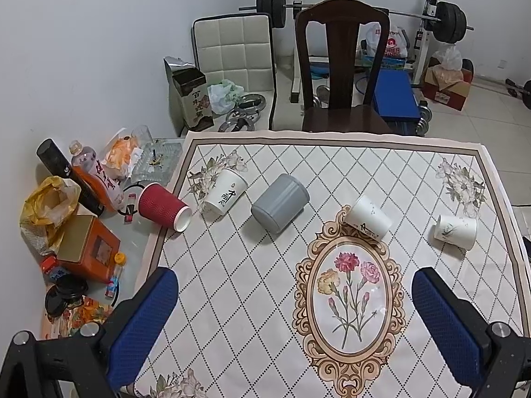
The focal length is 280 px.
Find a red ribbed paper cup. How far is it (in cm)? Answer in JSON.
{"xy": [162, 205], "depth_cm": 57.1}
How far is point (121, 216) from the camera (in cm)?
63.8
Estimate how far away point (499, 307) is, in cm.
45.5
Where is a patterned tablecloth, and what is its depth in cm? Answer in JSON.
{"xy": [244, 311], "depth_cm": 50.0}
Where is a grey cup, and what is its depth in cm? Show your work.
Pixel: (279, 203)
Endpoints: (260, 225), (301, 183)
Size in the image = sqrt((301 - 260)^2 + (225 - 183)^2) = 59 px
Actual size: about 12.0 cm
Distance = focal length * actual size / size in the image = 280 * 12.0 / 59 = 56.9 cm
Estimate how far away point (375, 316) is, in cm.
48.2
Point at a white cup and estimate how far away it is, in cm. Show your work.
Pixel: (367, 217)
Endpoints: (361, 232), (377, 206)
Size in the image = sqrt((377 - 361)^2 + (232 - 206)^2) = 31 px
Actual size: about 6.2 cm
Distance = focal length * actual size / size in the image = 280 * 6.2 / 31 = 56.0 cm
